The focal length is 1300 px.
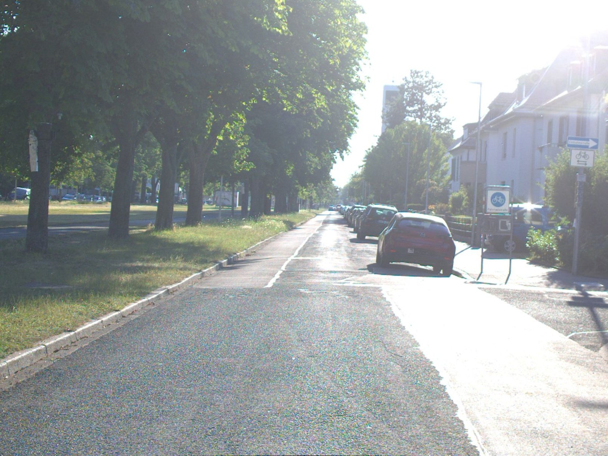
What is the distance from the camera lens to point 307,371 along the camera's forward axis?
1232 cm

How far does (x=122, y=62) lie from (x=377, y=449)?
17.9m

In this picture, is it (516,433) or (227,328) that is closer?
(516,433)

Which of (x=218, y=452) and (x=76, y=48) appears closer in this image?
(x=218, y=452)

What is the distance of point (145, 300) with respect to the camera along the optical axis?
19601 mm

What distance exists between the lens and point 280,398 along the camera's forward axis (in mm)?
10696

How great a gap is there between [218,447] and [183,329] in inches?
305

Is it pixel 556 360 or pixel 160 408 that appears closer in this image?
pixel 160 408

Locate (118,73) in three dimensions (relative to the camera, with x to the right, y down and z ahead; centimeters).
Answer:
(-347, -287, 2434)

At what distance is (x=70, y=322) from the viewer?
1510 cm

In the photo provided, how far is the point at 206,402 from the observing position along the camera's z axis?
10.3 m

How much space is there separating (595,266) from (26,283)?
58.1 ft

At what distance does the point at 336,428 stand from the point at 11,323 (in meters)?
6.00

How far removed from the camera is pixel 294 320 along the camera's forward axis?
17.5 metres

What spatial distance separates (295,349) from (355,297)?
778cm

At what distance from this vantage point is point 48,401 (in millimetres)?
10279

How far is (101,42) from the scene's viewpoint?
76.1 feet

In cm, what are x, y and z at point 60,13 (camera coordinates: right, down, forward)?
(-438, -384, 2339)

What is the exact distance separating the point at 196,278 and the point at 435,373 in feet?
44.5

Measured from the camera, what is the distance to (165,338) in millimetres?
15036

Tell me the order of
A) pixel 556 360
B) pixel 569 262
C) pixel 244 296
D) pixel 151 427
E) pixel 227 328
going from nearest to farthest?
pixel 151 427, pixel 556 360, pixel 227 328, pixel 244 296, pixel 569 262

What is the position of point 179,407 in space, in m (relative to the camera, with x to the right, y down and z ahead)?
(-0.96, 1.38, 10.02)

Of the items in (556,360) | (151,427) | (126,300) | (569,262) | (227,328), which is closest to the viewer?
(151,427)
